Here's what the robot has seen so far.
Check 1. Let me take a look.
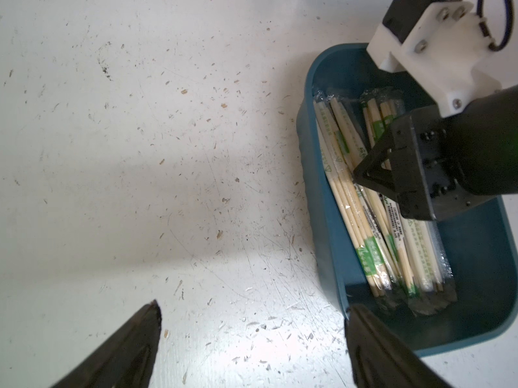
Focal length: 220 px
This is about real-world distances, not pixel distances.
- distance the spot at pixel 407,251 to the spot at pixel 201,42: 31.6 cm
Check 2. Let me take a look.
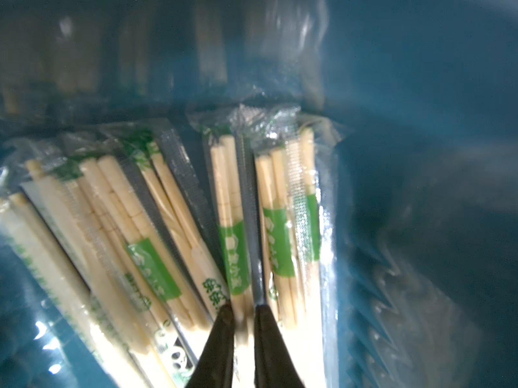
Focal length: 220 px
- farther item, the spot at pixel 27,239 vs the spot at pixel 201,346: the spot at pixel 201,346
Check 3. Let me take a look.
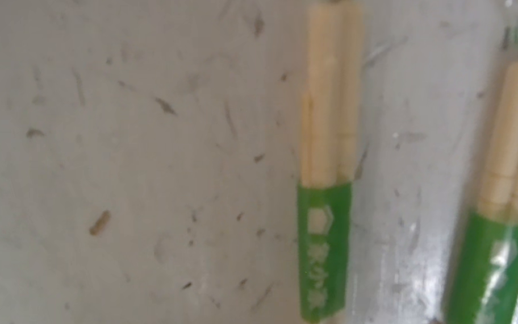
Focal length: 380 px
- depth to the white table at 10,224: 8.9 cm
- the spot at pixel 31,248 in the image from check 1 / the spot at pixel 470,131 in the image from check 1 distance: 34.2 cm
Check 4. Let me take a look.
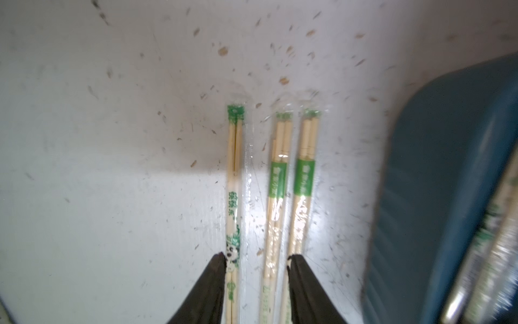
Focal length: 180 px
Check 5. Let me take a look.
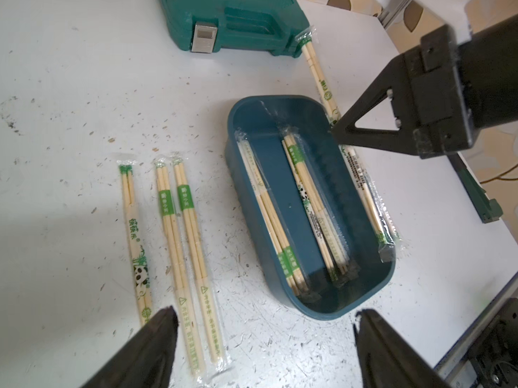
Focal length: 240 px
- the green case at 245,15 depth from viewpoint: 38.0 cm
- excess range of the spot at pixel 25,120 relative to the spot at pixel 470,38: 11.2 cm
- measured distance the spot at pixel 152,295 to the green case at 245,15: 40.1 cm
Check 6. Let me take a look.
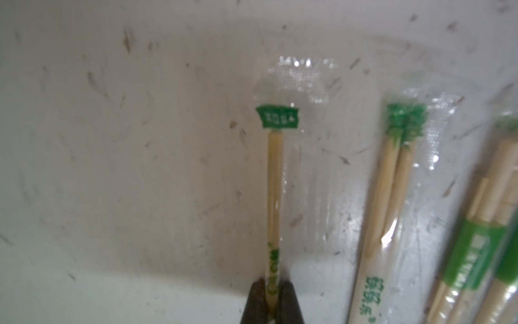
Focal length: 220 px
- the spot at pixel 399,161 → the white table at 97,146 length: 10.7 cm
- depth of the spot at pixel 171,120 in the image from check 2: 6.8 cm
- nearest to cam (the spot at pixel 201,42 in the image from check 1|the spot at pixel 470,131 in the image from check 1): the spot at pixel 470,131 in the image from check 1
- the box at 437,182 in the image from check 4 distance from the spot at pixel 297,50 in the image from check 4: 10.6 cm
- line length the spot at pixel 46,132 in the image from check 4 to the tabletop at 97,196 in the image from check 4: 5.5 cm
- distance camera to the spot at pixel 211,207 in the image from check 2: 7.9 cm
